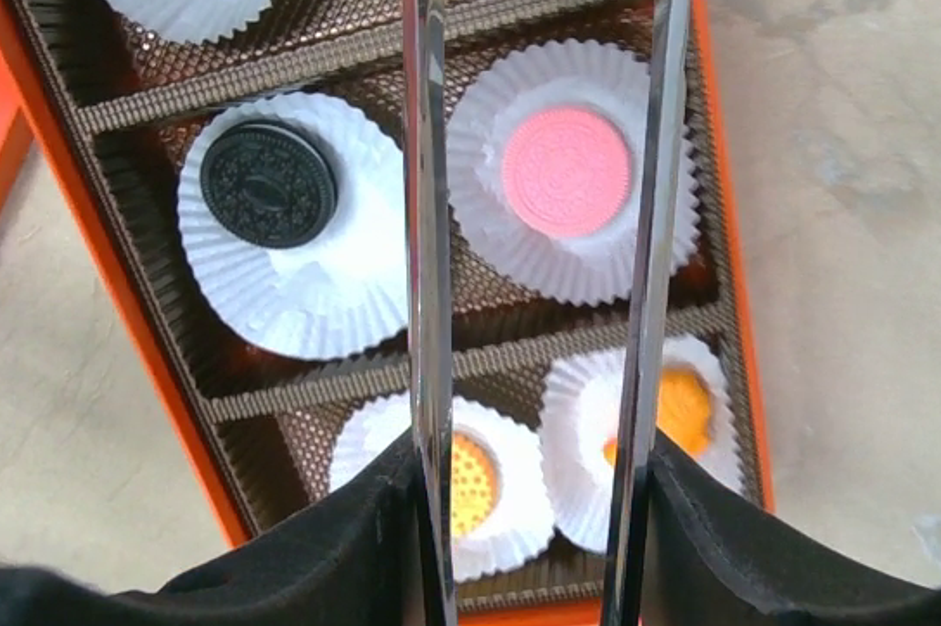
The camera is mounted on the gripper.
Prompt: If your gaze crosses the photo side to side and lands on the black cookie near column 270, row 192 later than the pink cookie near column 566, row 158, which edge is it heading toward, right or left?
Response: left

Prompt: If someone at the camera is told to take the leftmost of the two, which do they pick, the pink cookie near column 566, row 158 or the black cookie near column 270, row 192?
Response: the black cookie

